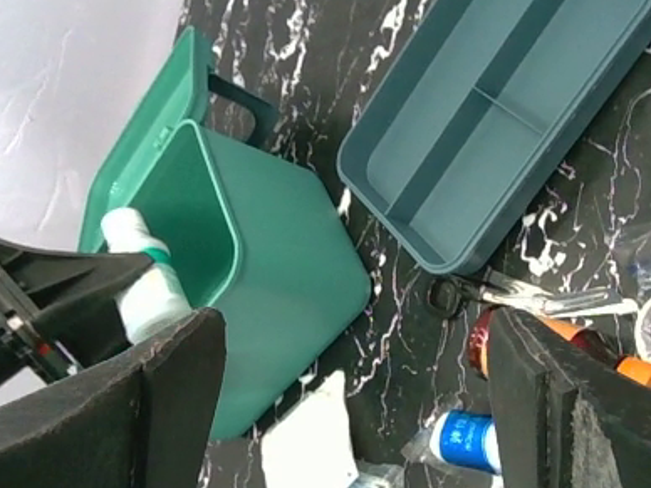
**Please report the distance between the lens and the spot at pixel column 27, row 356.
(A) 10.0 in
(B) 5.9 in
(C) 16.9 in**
C

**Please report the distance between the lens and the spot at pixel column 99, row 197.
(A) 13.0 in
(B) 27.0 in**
B

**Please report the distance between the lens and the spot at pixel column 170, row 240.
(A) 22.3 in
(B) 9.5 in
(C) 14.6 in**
A

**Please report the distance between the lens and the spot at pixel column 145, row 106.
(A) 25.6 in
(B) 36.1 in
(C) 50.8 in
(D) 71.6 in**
A

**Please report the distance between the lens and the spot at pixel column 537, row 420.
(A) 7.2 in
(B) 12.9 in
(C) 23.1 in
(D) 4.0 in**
D

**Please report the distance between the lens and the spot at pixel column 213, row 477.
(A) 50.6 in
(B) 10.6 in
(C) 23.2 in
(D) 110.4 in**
C

